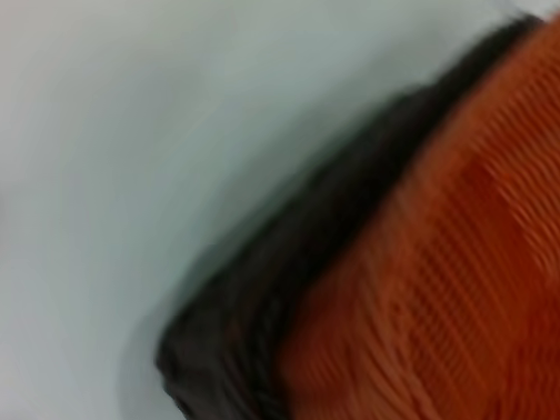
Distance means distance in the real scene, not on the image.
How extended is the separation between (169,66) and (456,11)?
22.7 centimetres

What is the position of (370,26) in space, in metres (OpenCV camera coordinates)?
(0.050, -0.101, 0.374)

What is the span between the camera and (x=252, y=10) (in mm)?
326

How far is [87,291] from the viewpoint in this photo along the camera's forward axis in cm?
27.0

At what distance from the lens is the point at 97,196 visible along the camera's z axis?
0.273 meters

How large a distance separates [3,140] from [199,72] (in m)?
0.089

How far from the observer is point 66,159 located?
0.267 m

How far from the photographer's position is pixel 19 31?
10.35 inches

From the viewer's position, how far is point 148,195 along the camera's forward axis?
0.285 metres

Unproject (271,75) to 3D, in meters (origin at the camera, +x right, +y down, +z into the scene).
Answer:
(-0.004, -0.065, 0.327)

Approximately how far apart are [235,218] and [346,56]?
0.368 ft

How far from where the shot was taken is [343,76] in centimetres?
35.8

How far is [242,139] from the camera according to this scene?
31.5cm

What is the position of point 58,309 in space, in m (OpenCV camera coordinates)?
(-0.085, 0.039, 0.264)

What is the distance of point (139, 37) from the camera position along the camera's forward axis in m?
0.289

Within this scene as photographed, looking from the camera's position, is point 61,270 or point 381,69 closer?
point 61,270

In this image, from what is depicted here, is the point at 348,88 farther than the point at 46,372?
Yes

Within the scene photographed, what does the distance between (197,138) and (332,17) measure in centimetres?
10.9

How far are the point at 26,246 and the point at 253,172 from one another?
10.8 cm

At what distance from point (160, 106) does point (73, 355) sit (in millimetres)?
108

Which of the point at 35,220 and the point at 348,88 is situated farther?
the point at 348,88
